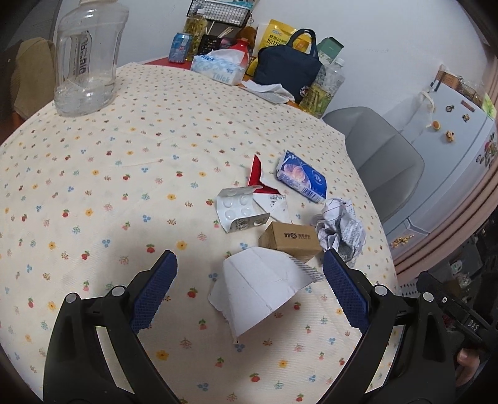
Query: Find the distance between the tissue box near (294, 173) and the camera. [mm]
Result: Around 240 mm.
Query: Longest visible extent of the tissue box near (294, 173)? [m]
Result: Around 0.076 m.
